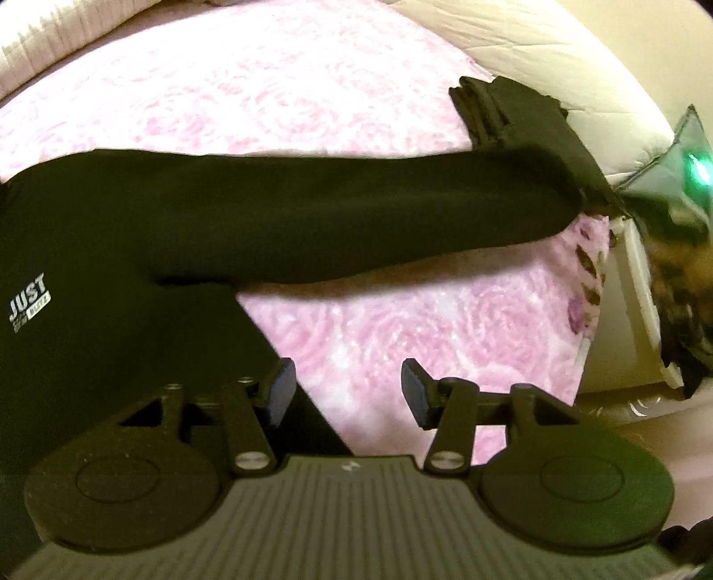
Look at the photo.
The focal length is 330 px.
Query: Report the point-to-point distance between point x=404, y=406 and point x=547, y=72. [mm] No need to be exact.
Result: 700
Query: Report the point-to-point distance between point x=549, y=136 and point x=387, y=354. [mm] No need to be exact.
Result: 375
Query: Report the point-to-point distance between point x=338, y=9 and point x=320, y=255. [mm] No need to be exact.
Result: 474
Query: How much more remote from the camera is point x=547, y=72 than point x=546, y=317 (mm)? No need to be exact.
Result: 167
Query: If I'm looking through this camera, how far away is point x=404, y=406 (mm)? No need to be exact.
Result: 242
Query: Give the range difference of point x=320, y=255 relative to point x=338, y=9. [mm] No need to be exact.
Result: -168
